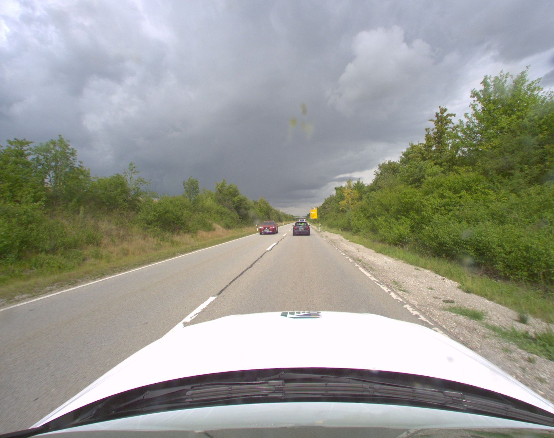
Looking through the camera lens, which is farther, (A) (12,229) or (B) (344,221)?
(B) (344,221)

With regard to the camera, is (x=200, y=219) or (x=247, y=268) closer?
(x=247, y=268)

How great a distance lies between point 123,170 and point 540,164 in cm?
2368

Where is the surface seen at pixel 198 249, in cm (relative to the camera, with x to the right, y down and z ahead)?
(-427, 167, 1405)

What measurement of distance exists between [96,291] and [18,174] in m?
11.6

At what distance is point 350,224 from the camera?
78.7 feet

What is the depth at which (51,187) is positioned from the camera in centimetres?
1556

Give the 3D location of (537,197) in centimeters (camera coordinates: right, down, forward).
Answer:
(725, -60, 623)

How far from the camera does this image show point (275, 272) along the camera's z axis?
7228mm

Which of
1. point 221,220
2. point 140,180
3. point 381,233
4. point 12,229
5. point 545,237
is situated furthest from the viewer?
point 221,220

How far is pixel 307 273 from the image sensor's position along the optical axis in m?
6.85

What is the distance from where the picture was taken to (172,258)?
10933mm

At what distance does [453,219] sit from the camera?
8.52m

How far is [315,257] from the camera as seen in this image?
9697mm

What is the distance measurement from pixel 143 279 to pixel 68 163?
37.8 feet

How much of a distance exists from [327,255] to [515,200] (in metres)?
6.46

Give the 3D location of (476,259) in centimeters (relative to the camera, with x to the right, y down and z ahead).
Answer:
(621, 125, 714)

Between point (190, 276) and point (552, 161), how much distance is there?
12.1 meters

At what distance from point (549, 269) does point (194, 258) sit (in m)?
10.9

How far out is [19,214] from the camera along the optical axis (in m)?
9.87

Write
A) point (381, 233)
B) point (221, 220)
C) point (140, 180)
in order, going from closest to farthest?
point (381, 233), point (140, 180), point (221, 220)

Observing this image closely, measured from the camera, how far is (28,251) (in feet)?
29.9

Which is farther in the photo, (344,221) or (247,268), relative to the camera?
(344,221)
